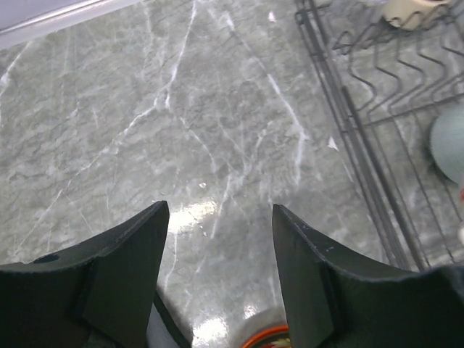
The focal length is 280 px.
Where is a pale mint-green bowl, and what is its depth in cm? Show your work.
Location: (446, 132)
Opposite edges: (446, 110), (446, 175)
Apparent span = 175 - 110 = 65 px
Physical span ~ 8.0 cm
Distance = focal length * physical span / apparent span = 280 * 8.0 / 65 = 34.5 cm
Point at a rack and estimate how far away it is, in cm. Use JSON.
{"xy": [388, 79], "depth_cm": 38.8}
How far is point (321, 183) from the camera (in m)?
0.364
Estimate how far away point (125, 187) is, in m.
0.356
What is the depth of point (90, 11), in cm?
39.0
